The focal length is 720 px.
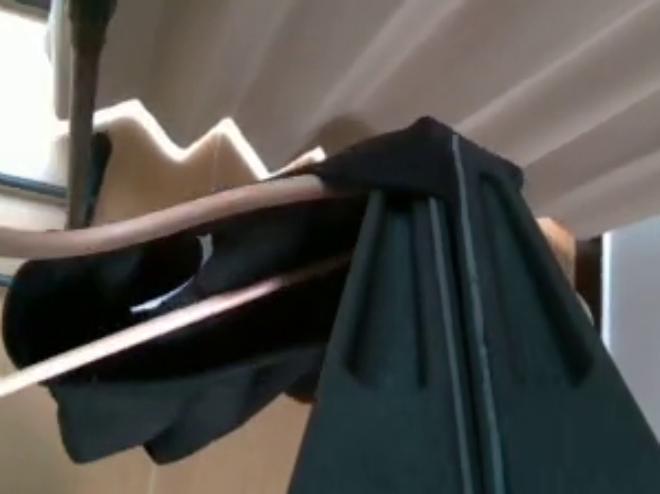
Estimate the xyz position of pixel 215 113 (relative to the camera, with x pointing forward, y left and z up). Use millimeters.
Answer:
(1248, 200, 235)

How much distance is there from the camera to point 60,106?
1.229 metres

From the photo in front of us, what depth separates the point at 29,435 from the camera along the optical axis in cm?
114.3

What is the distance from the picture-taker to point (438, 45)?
927 millimetres

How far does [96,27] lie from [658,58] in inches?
25.60

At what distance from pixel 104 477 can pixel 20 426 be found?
15.0 centimetres

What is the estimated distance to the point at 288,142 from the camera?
4.069ft

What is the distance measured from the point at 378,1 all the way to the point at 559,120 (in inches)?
13.51

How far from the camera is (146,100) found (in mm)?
1256

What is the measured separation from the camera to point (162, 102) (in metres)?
1.227

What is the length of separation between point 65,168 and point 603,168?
953mm

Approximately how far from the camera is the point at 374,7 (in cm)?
85.2

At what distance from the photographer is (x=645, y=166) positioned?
1223 mm

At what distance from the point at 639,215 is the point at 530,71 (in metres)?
0.572

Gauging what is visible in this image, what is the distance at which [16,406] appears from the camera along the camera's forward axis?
1146 mm

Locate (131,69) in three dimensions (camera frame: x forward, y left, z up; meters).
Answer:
(1.157, 0.321, 0.289)

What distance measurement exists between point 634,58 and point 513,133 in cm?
27.3

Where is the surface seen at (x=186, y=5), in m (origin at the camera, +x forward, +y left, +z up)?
(0.953, 0.193, 0.327)
